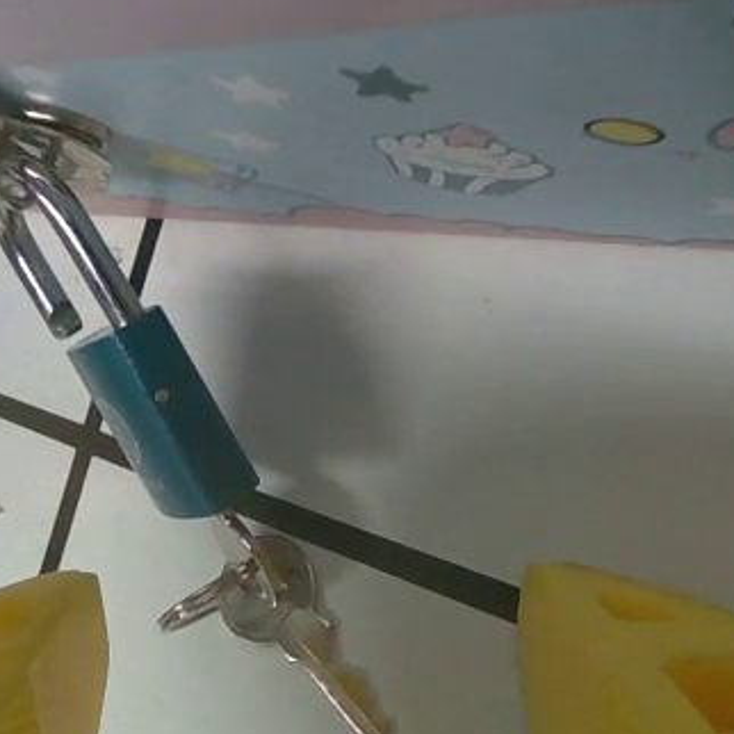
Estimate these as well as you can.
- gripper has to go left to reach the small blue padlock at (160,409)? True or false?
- True
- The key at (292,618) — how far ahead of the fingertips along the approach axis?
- About 1.8 cm
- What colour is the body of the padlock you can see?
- The padlock's body is teal blue.
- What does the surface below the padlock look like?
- It is a pale, whitish surface crossed by dark lines, like tiles.
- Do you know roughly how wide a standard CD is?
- A standard CD is about 12 centimetres across.
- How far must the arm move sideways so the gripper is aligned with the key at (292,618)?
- 0.2 cm left
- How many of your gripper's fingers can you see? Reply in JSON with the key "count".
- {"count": 2}
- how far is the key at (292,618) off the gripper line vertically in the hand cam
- 2.0 cm down
